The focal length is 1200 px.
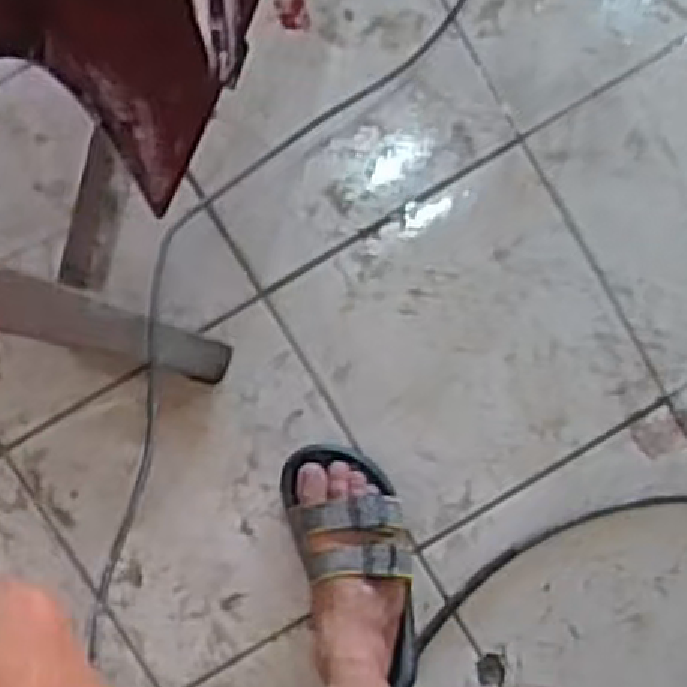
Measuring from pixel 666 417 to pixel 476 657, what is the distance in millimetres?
312

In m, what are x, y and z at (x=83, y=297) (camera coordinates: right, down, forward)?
(-0.177, -0.029, 0.837)

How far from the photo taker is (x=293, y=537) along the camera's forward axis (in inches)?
46.21

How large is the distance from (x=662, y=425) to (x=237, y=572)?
17.86 inches

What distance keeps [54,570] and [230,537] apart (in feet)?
0.58

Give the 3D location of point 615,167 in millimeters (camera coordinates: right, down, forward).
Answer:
(269, -171, 1206)

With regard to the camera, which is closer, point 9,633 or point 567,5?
point 9,633

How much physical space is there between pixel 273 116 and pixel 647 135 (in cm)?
36.6

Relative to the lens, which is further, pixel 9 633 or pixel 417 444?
pixel 417 444

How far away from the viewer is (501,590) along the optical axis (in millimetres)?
1201

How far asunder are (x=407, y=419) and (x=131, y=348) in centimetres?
37.6

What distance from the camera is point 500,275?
120.1 cm

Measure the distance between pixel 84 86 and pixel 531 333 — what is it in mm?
839

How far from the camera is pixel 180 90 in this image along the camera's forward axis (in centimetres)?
42.1

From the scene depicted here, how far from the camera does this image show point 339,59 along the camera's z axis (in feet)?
3.93

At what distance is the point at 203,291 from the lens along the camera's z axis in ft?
3.94

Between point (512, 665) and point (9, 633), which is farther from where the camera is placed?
point (512, 665)

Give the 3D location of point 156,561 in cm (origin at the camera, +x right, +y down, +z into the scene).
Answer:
(-18.8, 22.0, 120.1)

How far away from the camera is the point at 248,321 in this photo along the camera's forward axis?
119.7 centimetres

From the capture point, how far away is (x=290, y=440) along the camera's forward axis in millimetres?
1193

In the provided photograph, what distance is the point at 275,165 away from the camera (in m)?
1.21
